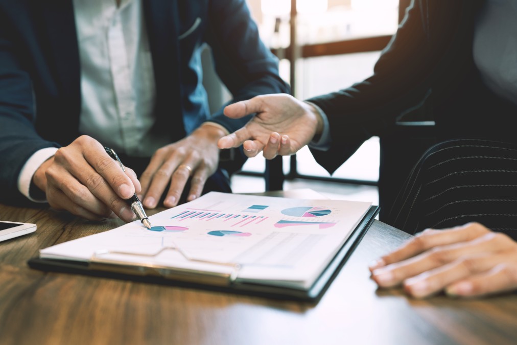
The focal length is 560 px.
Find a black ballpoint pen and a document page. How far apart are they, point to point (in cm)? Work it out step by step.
Black ballpoint pen: at (135, 198), depth ≈ 53.1 cm
Document page: at (231, 238), depth ≈ 44.8 cm
Difference across the image ≈ 9.9 cm
Depth difference = 53.1 - 44.8 = 8.3 cm
Distance = √(difference across the image² + depth difference²) = √(9.9² + 8.3²) = 12.9 cm
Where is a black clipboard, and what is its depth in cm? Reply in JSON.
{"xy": [218, 281], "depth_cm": 38.3}
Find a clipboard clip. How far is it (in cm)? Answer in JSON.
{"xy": [164, 269], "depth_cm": 39.5}
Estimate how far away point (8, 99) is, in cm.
75.6
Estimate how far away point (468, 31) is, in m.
0.744
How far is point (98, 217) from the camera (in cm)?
56.5
